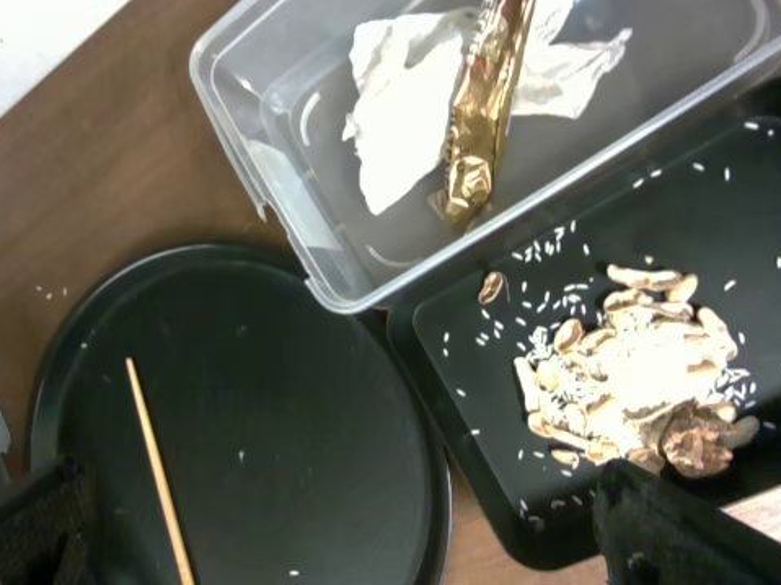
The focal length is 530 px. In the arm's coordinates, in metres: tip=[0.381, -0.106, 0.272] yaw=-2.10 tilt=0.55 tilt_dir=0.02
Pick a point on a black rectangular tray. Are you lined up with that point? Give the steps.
Black rectangular tray: at (754, 194)
Where the gripper would land: (466, 357)
Error right in the image ≈ 0.166 m
Error up in the image ≈ 0.101 m
Image right, in the arm's axes = (cos(yaw), sin(yaw)) = (cos(-2.10), sin(-2.10)) = (-0.505, -0.863)
Image up, in the arm's axes = (-sin(yaw), cos(yaw)) = (0.863, -0.505)
Move = error right × image right + error up × image up = 0.166 × (-0.505, -0.863) + 0.101 × (0.863, -0.505) = (0.003, -0.194) m
New position = tip + move = (0.381, -0.106) + (0.003, -0.194) = (0.384, -0.300) m
Length of the move = √(0.003² + (-0.194)²) = 0.194 m
Lined up (within 0.02 m)? 0.194 ≥ 0.02, so no
